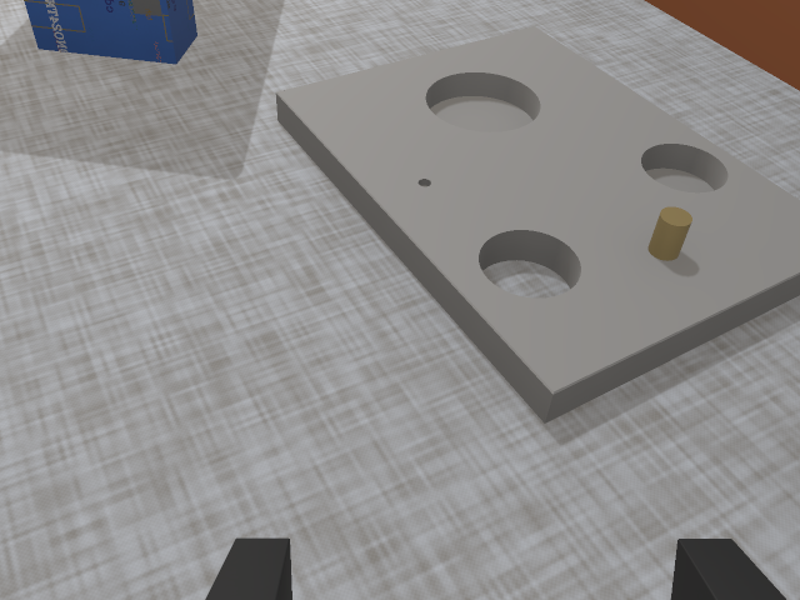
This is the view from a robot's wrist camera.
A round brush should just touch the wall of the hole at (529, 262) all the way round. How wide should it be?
3.6 cm
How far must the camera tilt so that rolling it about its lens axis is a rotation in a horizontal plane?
46 deg
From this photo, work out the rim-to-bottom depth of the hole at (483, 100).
1.2 cm
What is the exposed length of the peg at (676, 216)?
1.6 cm
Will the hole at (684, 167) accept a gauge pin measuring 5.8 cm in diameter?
no
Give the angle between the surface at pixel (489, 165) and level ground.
0 deg
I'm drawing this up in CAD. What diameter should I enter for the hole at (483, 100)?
5.1 cm
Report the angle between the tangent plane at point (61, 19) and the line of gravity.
0 deg
